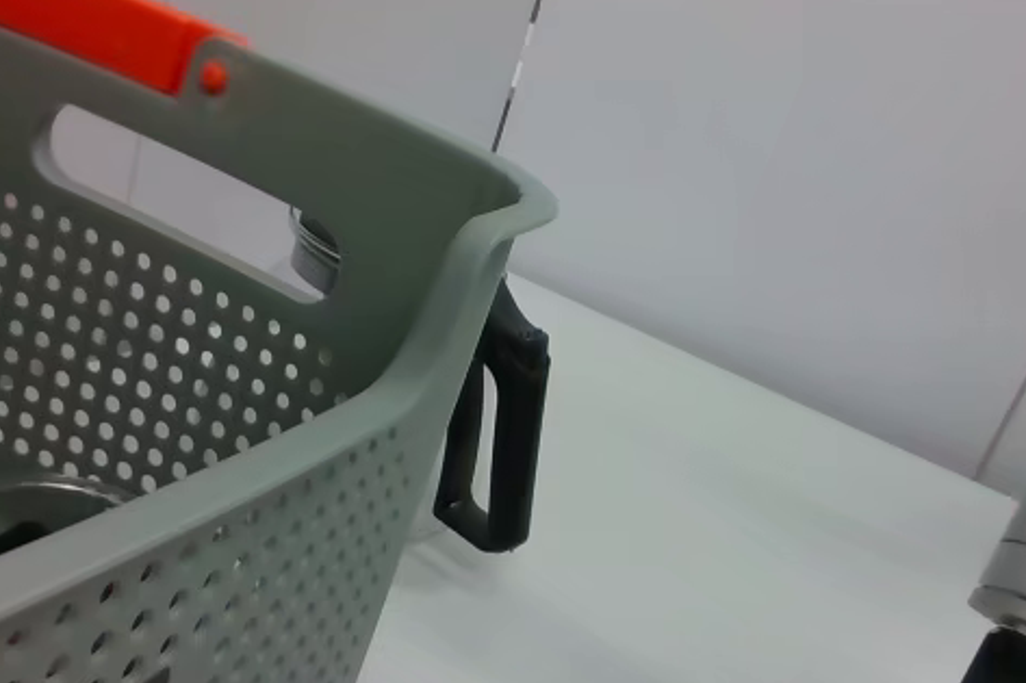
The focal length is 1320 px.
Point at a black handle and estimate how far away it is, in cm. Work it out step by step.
Position in the image: (513, 352)
Opposite edges: (478, 546), (509, 290)
Size in the image = √((509 − 478)² + (546 − 290)²) = 258 px
Actual size ≈ 10.4 cm
Depth = focal length × actual size / size in the image = 1320 × 10.4 / 258 = 53.2 cm
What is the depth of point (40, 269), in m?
0.432
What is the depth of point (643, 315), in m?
0.948
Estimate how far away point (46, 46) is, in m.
0.407
